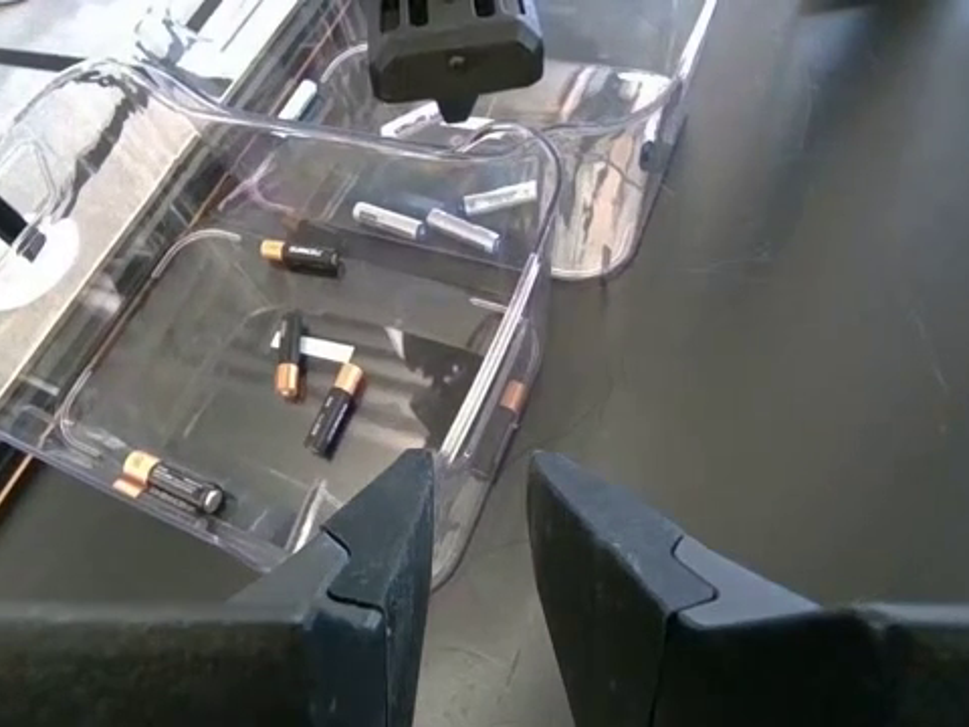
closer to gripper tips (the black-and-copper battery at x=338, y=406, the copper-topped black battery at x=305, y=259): The black-and-copper battery
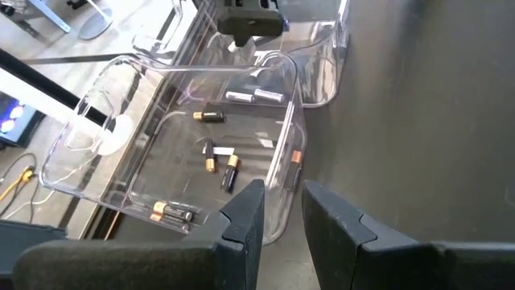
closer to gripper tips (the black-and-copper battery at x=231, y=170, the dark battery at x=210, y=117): The black-and-copper battery
